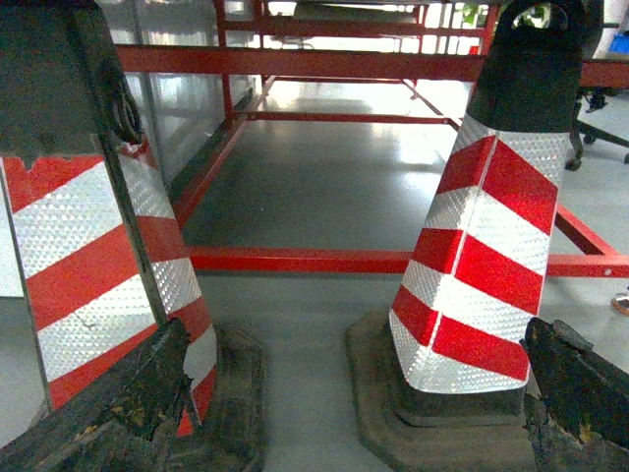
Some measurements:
The spot at pixel 91,139 is more remote from the camera than the spot at pixel 104,393 by 285 mm.
From where the picture was taken, the spot at pixel 82,131 is about 352 mm away.
In terms of distance to the camera, between the spot at pixel 350,347 and the spot at pixel 162,252 the larger belongs to the spot at pixel 350,347.
The distance from the camera to the spot at pixel 512,185 is 500 mm.
